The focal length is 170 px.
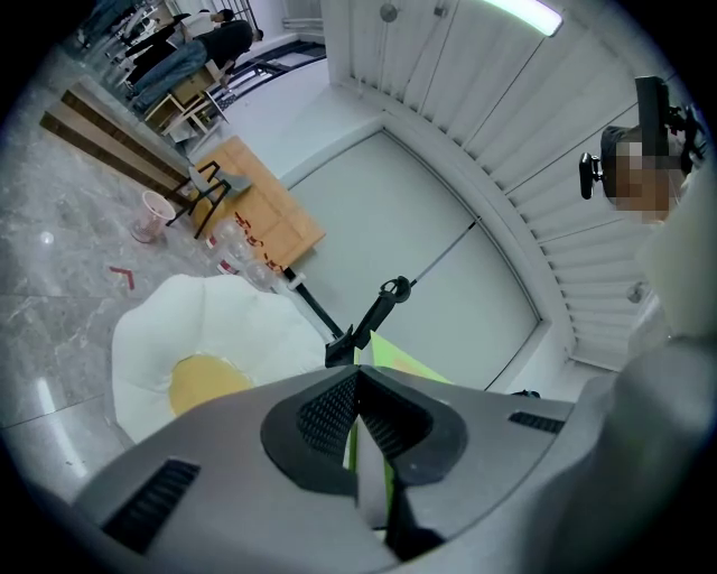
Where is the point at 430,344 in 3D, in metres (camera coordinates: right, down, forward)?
(0.712, 0.603, 1.553)

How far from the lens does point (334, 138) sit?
1464mm

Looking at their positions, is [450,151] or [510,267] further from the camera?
[510,267]

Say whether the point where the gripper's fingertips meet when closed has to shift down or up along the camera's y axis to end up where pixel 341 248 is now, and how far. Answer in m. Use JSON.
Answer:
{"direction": "up", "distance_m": 0.397}

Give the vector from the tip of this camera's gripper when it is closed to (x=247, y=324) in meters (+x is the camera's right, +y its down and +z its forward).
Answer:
(-0.443, 0.104, 0.468)

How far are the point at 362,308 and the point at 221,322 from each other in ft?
3.904

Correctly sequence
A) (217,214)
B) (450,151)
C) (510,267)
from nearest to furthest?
(217,214), (450,151), (510,267)

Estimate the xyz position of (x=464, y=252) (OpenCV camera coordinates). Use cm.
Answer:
(111.8, -33.4, 161.2)

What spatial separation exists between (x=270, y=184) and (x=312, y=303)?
3.976ft

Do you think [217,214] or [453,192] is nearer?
[217,214]

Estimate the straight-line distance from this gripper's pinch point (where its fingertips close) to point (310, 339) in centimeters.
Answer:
64.4

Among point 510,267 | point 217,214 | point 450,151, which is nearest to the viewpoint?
point 217,214

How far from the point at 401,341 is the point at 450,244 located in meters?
1.109

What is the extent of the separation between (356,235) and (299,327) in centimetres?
114.2

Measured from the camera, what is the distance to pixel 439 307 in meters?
1.575

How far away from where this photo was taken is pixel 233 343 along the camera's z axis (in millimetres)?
545

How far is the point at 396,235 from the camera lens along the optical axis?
1.607 metres

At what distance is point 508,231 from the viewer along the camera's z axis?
142.0 cm

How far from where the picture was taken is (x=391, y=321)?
1560 millimetres

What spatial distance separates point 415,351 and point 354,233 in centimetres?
129.5

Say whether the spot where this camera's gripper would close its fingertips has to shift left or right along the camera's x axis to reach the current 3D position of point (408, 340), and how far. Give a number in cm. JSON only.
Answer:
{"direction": "right", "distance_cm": 46.8}

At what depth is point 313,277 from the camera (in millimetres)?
1567

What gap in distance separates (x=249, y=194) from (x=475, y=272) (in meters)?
2.430

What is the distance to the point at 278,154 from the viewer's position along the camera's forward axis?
4.700ft

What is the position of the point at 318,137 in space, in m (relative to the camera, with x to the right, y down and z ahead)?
(-0.436, -1.590, 1.461)

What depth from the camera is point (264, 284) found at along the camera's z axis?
113.8 centimetres

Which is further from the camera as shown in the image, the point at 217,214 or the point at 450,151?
the point at 450,151
